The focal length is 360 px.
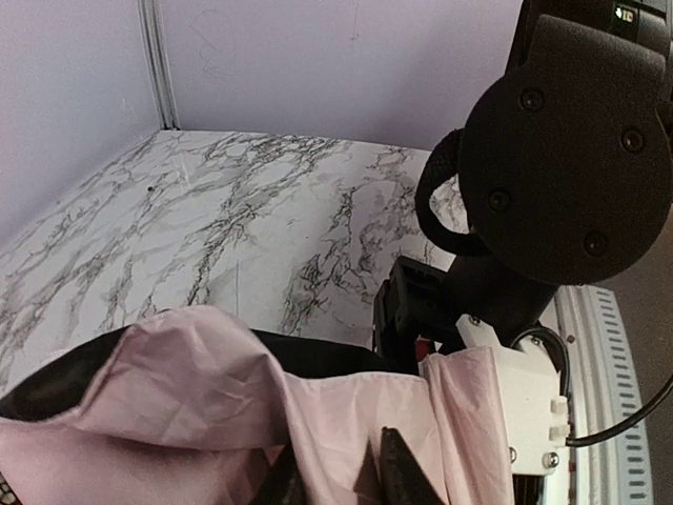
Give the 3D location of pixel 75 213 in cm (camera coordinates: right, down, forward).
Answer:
(-42.7, -7.4, 45.2)

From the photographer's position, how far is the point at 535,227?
0.08 meters

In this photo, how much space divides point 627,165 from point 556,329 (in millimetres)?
289

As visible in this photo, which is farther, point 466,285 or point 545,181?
point 466,285

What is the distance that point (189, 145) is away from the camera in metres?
0.60

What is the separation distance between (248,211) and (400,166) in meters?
0.24

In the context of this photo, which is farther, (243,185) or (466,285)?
(243,185)

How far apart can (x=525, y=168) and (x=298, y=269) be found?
297 mm

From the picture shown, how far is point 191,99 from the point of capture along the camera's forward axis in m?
0.70

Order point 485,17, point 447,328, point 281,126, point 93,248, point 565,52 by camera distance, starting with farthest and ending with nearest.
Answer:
point 281,126 → point 485,17 → point 93,248 → point 447,328 → point 565,52

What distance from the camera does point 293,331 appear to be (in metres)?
0.30

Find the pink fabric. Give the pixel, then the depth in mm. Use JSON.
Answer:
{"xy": [346, 410], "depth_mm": 98}

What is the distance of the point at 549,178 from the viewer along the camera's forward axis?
7.3cm

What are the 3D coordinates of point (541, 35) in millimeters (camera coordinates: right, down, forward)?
(50, -56, 67)

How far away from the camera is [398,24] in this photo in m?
0.50

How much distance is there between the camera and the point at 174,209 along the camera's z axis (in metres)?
0.45

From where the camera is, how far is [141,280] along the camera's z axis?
345 mm

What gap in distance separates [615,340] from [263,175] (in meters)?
0.50
